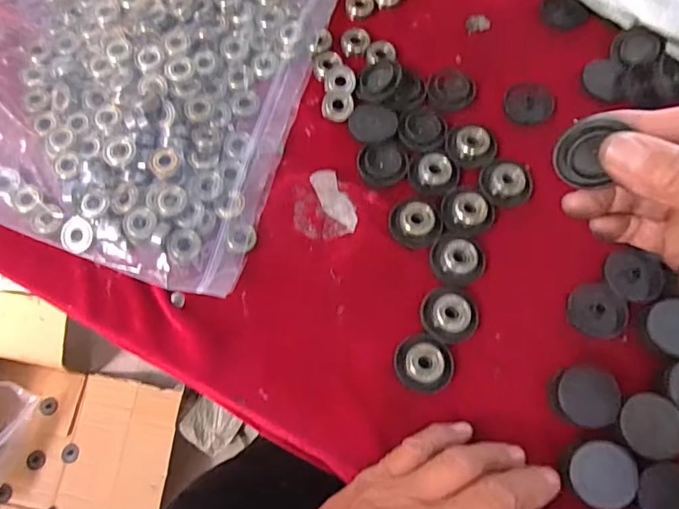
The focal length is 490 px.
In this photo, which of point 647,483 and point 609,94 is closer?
point 647,483

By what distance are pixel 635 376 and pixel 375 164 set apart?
0.649 ft

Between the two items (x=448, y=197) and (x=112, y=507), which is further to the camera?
(x=112, y=507)

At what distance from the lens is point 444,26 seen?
388mm

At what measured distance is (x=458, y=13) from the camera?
0.392 metres

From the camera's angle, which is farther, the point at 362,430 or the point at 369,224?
the point at 369,224

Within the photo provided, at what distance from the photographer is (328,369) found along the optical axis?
0.301 m

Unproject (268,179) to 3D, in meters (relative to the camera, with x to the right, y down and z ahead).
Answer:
(-0.049, -0.051, 0.330)

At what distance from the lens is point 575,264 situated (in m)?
0.339

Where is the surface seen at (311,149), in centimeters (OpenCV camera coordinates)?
(-2.1, -7.4, 34.7)

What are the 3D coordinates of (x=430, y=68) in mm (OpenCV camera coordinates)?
(65, -138, 376)

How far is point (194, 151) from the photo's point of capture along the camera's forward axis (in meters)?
0.323

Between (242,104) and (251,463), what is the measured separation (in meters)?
0.320

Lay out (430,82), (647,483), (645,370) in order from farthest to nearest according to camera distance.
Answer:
(430,82), (645,370), (647,483)

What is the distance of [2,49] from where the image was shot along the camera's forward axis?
308 mm

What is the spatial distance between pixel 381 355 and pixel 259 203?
0.124 m

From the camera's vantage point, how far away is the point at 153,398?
0.864 m

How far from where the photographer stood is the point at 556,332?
0.322m

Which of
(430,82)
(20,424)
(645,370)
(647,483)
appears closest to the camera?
(647,483)

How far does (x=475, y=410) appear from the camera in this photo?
11.77 inches

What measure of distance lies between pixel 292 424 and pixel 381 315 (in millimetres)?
84

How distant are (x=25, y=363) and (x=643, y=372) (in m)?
0.942

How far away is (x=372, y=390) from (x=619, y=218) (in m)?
0.156
